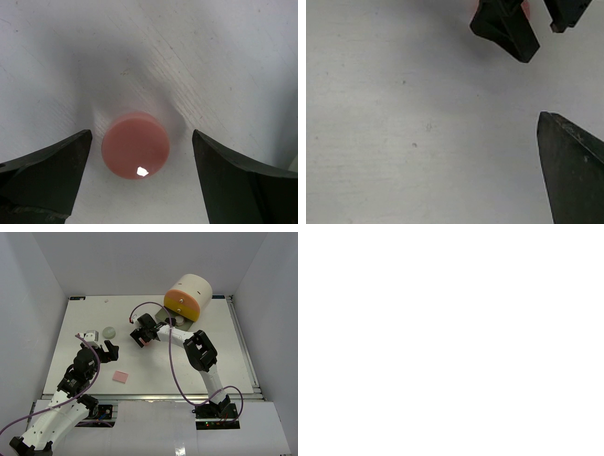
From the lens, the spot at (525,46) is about 345 mm away.
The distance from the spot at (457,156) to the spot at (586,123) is 140 mm.
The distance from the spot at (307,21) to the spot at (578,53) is 270 mm.
